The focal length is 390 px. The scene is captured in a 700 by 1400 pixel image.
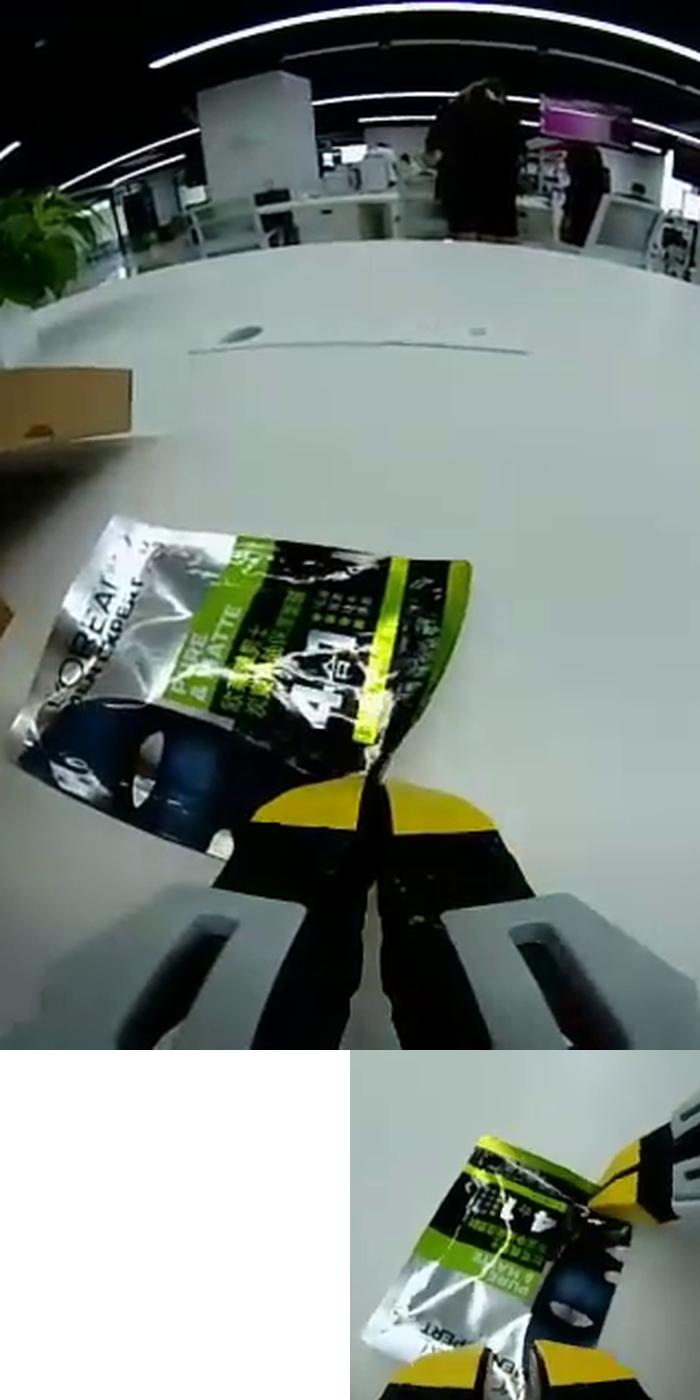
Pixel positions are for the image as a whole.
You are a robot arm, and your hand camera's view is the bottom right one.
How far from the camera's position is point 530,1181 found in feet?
0.825

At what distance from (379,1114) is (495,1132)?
97 mm

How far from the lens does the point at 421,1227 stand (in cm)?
23.8

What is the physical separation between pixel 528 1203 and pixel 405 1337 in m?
0.112

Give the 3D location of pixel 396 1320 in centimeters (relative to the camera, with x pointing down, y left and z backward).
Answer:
(5.7, 7.4, -21.0)

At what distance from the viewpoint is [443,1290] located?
21.8 cm

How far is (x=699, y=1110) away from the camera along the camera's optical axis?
0.187 metres

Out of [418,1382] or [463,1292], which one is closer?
[418,1382]

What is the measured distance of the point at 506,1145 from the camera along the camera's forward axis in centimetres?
26.4

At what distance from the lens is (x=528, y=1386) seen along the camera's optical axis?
7.70 inches

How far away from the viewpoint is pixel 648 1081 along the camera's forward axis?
0.982ft

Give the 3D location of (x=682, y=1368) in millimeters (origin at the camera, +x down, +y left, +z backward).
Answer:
(85, -91, -199)

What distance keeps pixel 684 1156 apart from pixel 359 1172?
0.703 feet

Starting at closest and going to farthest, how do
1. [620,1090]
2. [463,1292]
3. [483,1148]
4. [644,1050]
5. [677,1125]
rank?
[677,1125]
[463,1292]
[483,1148]
[620,1090]
[644,1050]

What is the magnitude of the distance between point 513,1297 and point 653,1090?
0.205 m

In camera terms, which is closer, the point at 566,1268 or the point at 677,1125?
the point at 677,1125

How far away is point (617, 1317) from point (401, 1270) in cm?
13.1

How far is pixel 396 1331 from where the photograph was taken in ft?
0.680

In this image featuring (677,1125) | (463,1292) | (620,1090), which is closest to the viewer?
(677,1125)

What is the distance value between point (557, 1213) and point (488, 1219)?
43mm

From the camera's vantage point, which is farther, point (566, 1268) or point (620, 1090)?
point (620, 1090)

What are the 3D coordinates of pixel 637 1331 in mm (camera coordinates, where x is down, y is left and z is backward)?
(63, -64, -210)

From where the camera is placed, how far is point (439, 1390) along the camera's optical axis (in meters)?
0.086
